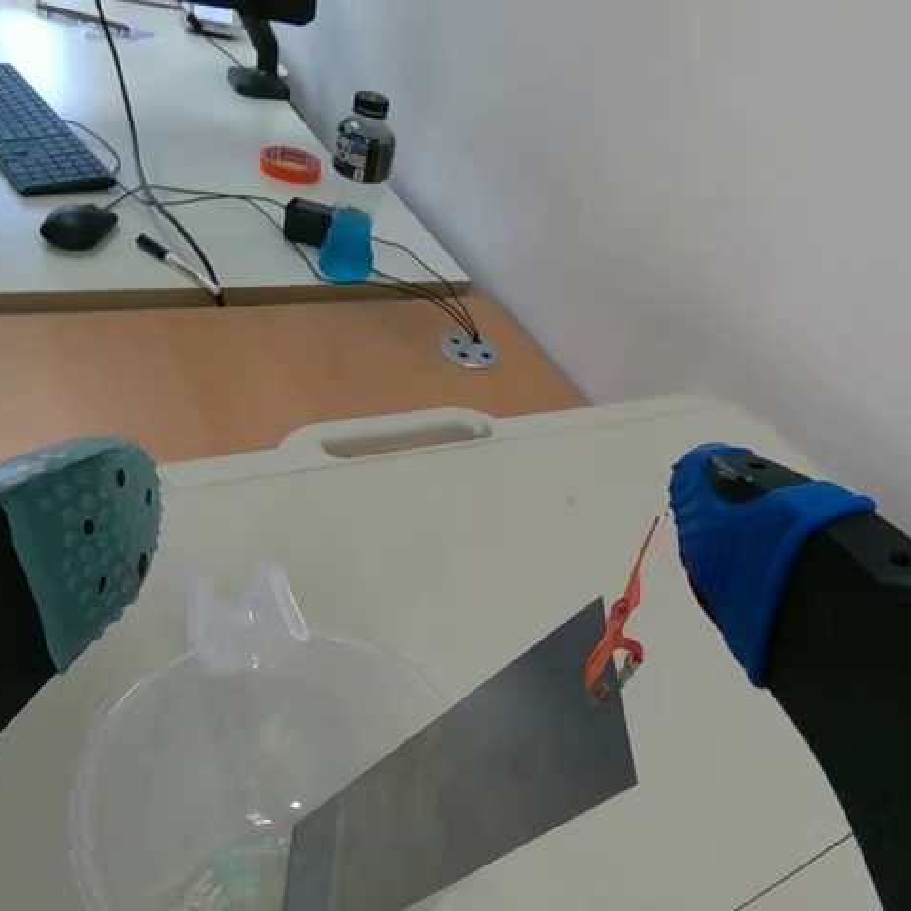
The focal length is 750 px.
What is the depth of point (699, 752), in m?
0.310
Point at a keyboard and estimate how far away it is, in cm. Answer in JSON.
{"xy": [14, 124], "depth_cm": 96.5}
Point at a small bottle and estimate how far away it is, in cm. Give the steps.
Location: (365, 150)
Opposite edges: (340, 282), (375, 93)
Span in the image = sqrt((375 - 340)^2 + (282 - 93)^2) = 192 px
True span: about 22.1 cm
Depth = focal length * true span / span in the image = 750 * 22.1 / 192 = 86.3 cm
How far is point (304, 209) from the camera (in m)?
0.943
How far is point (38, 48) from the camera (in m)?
1.203
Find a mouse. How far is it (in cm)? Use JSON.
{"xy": [74, 226], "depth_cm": 81.3}
